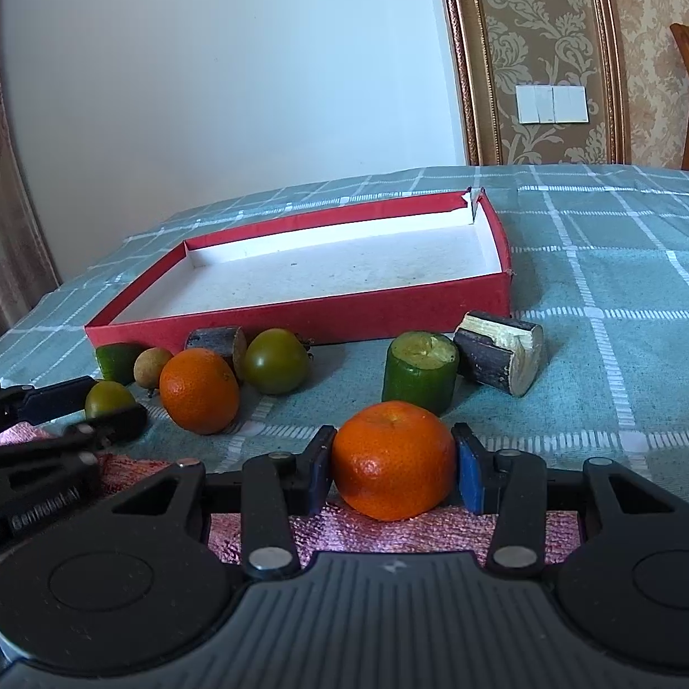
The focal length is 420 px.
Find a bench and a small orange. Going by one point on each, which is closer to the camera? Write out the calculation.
Bench: pixel (675, 277), depth ~ 25.9 cm
Small orange: pixel (394, 460), depth ~ 11.4 cm
Compare the depths: 11.4 < 25.9
Closer to the camera: small orange
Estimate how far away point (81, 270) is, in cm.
98.8
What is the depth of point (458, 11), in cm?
66.3
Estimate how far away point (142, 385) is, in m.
0.226
